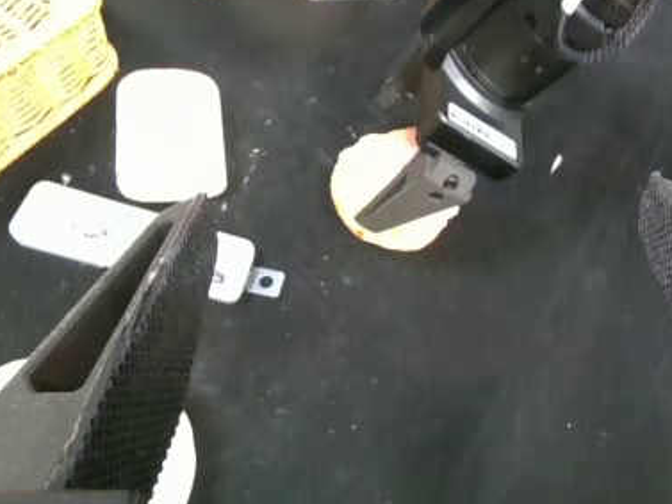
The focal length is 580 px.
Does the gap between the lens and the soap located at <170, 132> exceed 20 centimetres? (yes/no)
yes

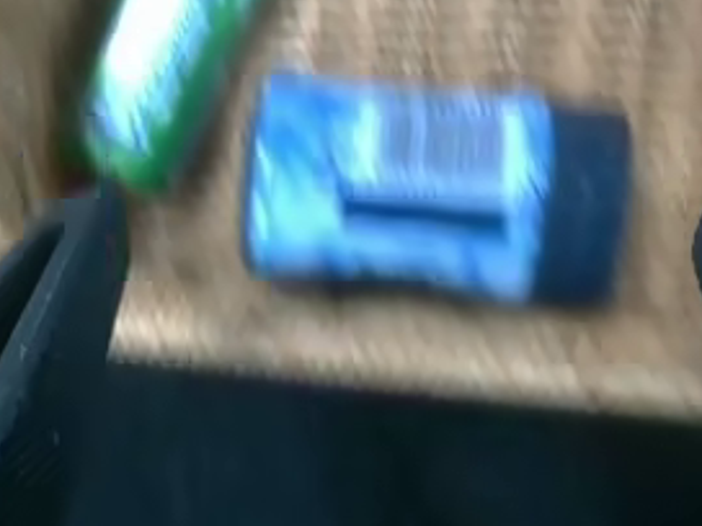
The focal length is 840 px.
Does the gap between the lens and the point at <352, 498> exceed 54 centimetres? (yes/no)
no

